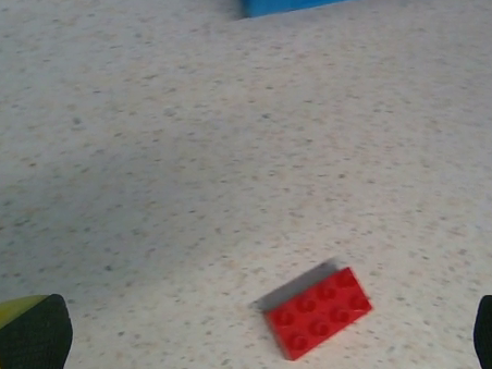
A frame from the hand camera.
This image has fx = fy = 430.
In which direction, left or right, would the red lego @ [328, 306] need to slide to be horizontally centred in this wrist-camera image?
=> Left.
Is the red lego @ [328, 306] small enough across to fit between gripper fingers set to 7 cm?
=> Yes.
